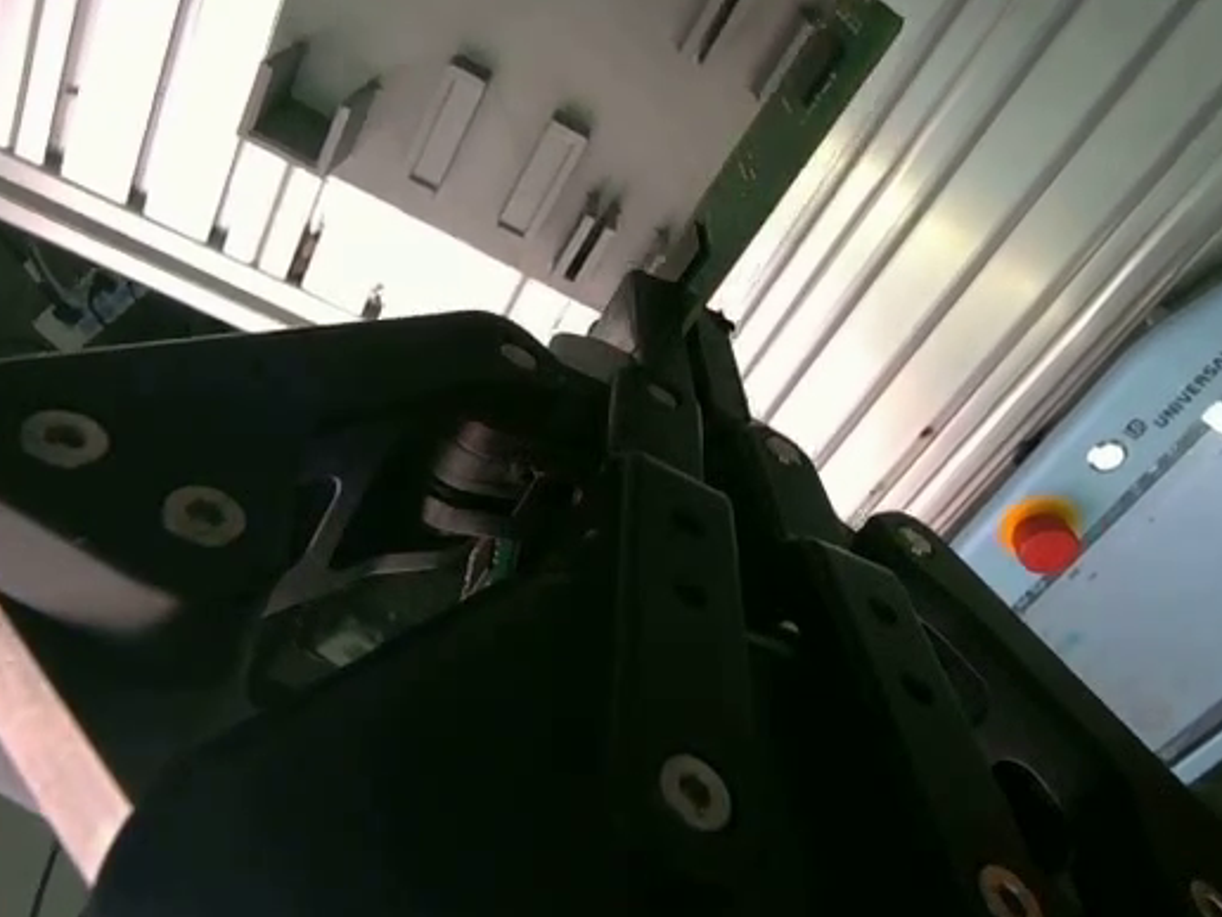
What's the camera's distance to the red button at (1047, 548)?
Approx. 44.6 centimeters.

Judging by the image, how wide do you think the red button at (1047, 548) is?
Approx. 3.1 centimeters.

